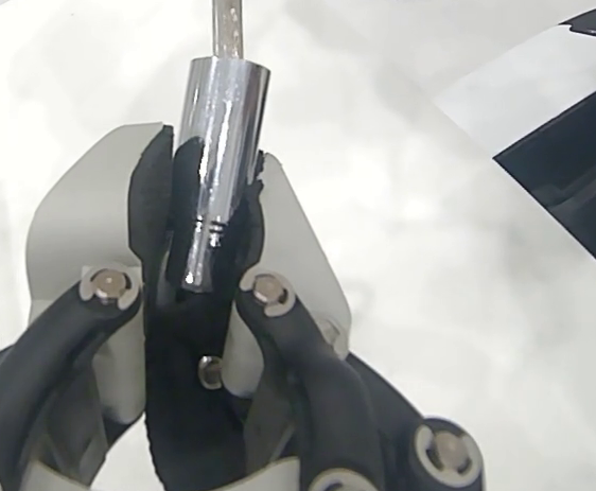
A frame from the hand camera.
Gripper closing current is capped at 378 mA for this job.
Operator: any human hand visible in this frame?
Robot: No, there's no human hand in view.
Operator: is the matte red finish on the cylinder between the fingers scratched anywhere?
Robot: The cylinder isn't matte red, it's shiny silver.
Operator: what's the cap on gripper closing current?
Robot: 378 mA
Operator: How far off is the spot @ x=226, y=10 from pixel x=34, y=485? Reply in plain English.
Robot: The straight-line distance between pixel x=34, y=485 and the spot @ x=226, y=10 is 11 centimeters.
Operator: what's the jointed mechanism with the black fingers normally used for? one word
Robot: Gripping
